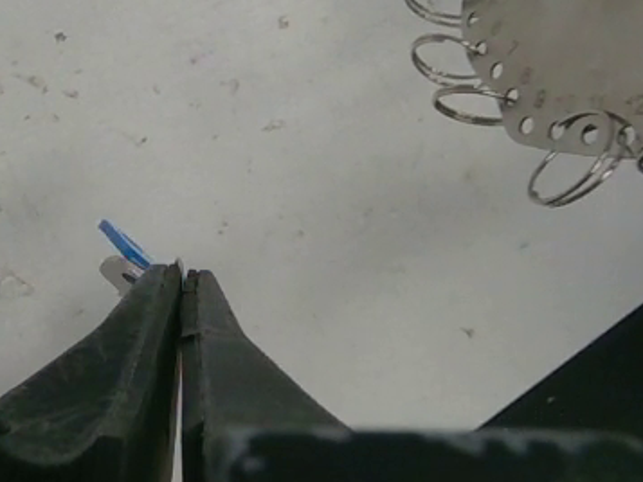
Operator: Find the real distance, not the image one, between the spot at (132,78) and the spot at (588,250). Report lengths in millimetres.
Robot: Best guess: 230 mm.
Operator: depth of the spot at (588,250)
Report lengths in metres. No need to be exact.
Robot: Somewhere near 0.39 m.
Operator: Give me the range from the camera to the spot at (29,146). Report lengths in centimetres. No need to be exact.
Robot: Depth: 27 cm.
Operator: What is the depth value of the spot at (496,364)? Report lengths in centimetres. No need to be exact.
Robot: Around 36 cm.
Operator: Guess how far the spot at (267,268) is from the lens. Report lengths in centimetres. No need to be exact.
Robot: I'd say 31 cm.
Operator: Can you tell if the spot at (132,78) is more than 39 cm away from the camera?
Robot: No.
